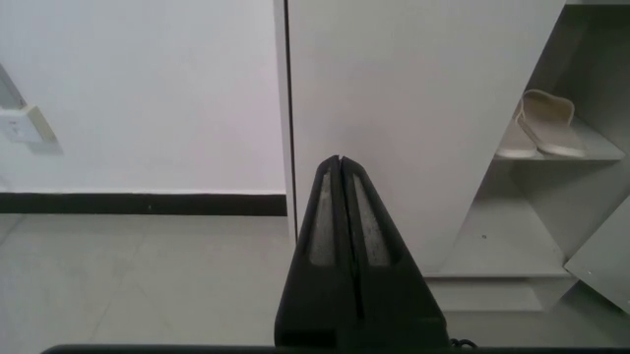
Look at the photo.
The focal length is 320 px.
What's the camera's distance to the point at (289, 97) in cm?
Roughly 29.2 cm.

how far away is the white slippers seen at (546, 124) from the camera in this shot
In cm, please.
Close to 44.4 cm.

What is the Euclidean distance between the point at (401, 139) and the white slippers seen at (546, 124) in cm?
Just about 26.7 cm.

